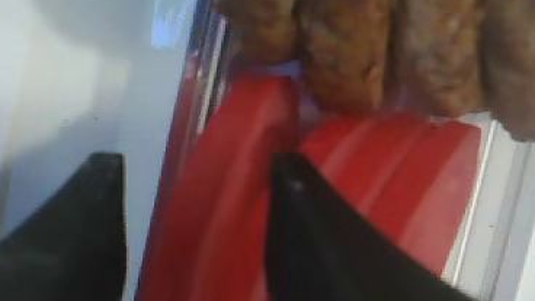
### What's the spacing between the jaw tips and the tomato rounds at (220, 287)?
15 millimeters

